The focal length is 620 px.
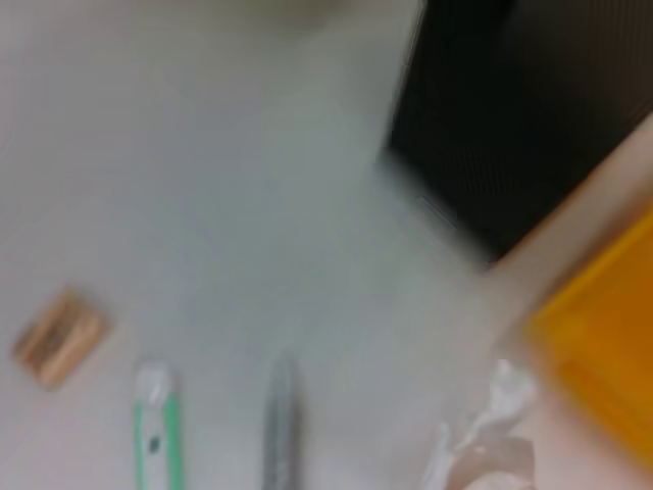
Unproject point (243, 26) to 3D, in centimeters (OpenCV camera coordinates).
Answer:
(-4.4, -10.7, 30.1)

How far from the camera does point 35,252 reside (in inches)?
10.57

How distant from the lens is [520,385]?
0.872ft

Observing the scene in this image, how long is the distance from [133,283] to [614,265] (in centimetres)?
21.0

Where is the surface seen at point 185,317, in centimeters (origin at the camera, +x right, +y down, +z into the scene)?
(-6.3, 3.1, 26.5)

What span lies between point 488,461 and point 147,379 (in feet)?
0.470

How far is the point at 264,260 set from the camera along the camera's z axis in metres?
0.273

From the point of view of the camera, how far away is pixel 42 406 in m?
0.251

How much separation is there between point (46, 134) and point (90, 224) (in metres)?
0.048

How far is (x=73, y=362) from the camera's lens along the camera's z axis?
0.252 meters

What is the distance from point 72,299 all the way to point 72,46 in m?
0.121

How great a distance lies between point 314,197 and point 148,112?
8.7 centimetres

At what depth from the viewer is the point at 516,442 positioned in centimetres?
25.6

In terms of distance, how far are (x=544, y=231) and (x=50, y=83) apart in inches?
9.36

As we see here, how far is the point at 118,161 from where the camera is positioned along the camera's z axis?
0.922 ft

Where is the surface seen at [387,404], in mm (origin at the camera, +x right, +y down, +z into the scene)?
(23, 66, 259)

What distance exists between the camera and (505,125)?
203 mm

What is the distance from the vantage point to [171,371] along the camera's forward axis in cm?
25.8
